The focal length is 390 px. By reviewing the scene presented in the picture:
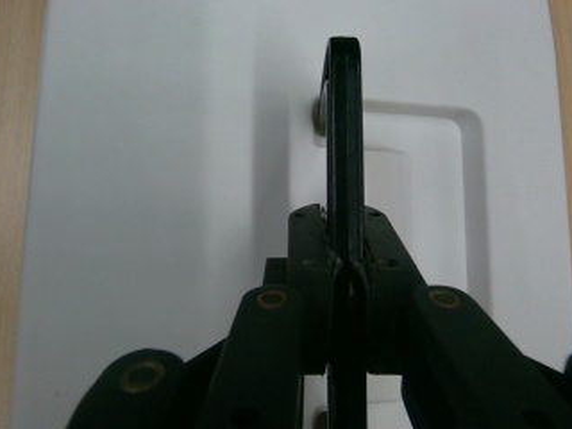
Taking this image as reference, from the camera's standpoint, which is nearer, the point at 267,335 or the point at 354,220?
the point at 267,335

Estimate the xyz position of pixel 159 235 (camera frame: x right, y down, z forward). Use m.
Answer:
(-0.042, 0.007, 0.132)

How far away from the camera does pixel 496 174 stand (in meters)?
0.164

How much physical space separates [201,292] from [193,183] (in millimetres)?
38

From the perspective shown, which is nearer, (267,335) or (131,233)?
(267,335)

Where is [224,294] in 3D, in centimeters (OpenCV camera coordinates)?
(-2.1, 2.8, 13.5)

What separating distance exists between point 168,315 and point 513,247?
14.1cm

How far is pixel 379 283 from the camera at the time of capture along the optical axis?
0.256 feet

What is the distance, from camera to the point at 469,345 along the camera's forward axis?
5.8 cm

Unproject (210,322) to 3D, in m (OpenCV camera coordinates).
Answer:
(-0.026, 0.037, 0.132)

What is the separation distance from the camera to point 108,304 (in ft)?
0.404

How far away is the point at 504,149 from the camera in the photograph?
0.542 feet

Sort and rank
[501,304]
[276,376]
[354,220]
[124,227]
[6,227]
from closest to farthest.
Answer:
[276,376]
[354,220]
[124,227]
[501,304]
[6,227]

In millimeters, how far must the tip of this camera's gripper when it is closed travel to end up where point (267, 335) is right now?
52

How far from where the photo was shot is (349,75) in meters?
0.088

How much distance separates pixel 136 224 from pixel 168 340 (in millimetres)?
40

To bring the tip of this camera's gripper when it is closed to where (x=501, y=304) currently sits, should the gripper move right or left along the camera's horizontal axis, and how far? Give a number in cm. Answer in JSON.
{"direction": "right", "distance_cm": 7.8}

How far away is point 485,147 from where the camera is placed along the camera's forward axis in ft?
0.541

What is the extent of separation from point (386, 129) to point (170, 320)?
0.386 ft

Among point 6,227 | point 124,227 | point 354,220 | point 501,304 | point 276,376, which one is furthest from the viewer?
point 6,227

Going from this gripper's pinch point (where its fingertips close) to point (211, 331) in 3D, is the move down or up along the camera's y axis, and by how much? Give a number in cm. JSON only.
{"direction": "down", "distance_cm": 3.1}

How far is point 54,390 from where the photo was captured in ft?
0.372

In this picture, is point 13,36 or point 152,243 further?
point 13,36

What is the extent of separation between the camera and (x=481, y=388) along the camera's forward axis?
5.0 centimetres

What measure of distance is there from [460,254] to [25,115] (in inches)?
11.66

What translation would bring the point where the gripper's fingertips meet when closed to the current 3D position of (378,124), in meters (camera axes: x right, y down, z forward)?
(0.028, -0.048, 0.059)
